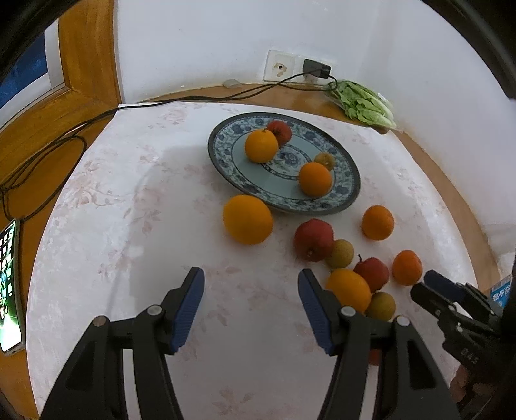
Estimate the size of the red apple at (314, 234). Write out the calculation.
Actual size ≈ 3.1 cm
Endpoints: (309, 260), (318, 219)
Apparent size = √((318 - 309)² + (260 - 219)²) = 42 px
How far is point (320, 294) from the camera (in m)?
0.087
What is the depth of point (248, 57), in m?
0.328
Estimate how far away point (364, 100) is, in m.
0.353
